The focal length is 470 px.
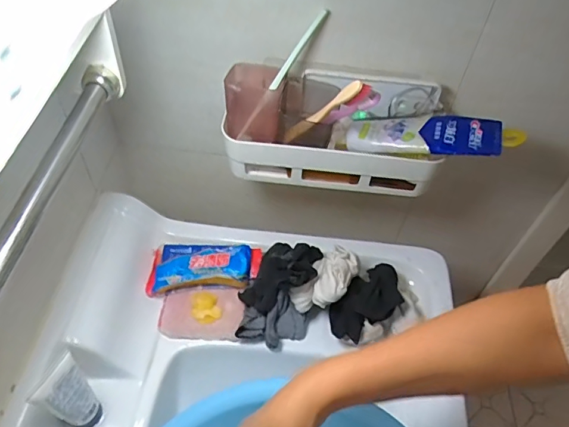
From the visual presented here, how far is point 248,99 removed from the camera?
1.686 ft

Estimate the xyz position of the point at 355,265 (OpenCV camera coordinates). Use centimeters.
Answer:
(9.0, 6.5, 59.6)

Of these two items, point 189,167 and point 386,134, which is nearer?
point 386,134

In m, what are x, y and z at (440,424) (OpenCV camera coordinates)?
(0.176, 0.238, 0.527)

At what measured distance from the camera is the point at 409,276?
25.44 inches

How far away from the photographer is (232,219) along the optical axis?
0.800 metres

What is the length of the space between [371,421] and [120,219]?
0.400 metres

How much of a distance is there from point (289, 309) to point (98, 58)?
36.4cm

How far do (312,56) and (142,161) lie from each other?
0.991 ft

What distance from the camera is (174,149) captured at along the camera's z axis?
2.260 feet

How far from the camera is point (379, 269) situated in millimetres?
627

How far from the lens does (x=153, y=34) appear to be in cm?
55.0

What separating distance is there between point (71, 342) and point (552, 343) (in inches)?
18.54

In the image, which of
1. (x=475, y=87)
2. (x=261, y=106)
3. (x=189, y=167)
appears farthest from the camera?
(x=189, y=167)

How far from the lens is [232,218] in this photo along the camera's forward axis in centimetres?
79.7

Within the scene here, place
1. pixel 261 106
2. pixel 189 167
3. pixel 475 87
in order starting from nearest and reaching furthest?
pixel 261 106
pixel 475 87
pixel 189 167

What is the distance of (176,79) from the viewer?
59.2 cm

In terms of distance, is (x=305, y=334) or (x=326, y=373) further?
(x=305, y=334)

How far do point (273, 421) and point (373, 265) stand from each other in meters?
0.322

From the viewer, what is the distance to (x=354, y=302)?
1.901 ft

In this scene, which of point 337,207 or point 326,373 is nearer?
point 326,373

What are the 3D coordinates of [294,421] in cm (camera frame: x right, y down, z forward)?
(0.8, 16.4, 37.2)
